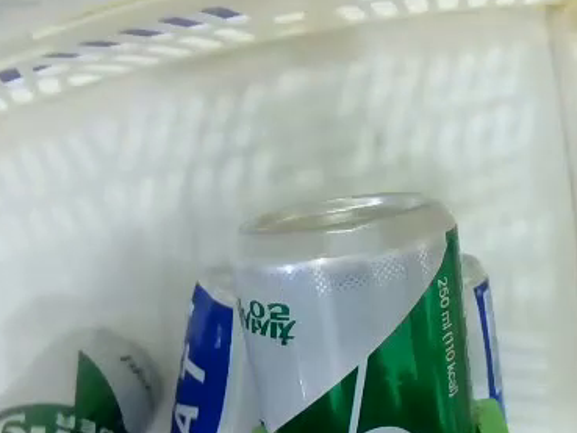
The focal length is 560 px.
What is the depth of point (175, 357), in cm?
21.7
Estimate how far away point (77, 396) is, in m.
0.166
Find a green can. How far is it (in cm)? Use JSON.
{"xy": [366, 386], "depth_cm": 10.9}
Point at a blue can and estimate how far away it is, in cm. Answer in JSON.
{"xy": [205, 404], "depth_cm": 17.7}
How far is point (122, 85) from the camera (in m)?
0.187
